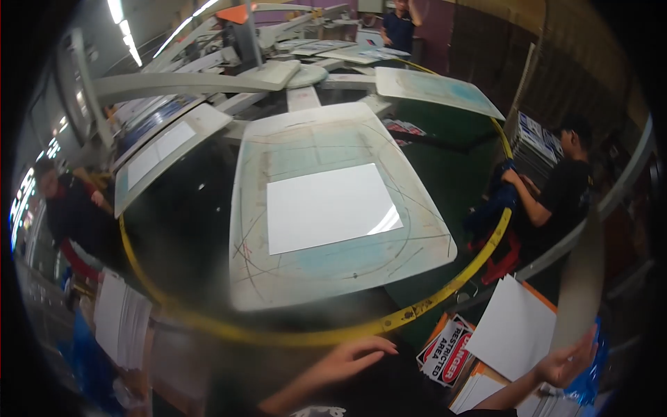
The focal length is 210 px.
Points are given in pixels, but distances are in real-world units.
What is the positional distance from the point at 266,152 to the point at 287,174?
16.6 cm

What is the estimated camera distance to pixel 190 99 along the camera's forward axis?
1433 mm

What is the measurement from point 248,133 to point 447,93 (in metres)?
1.190

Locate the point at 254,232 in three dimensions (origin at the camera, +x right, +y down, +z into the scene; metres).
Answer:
(-0.231, 0.055, 0.559)

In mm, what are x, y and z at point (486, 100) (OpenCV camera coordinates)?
(1033, -775, 1063)

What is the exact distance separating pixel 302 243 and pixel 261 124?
670mm

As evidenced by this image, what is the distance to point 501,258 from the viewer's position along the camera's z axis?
1.042 meters

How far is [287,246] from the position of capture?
516 mm

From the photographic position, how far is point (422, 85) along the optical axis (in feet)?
3.741

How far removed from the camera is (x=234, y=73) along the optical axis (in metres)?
1.526

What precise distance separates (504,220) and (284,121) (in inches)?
42.66

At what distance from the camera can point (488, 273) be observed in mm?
1161

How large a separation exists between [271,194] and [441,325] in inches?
43.71

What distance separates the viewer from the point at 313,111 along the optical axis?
929 mm

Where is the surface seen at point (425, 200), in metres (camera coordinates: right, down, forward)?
(0.257, -0.034, 0.587)

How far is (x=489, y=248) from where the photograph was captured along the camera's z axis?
638mm

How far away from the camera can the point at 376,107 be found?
104.0cm
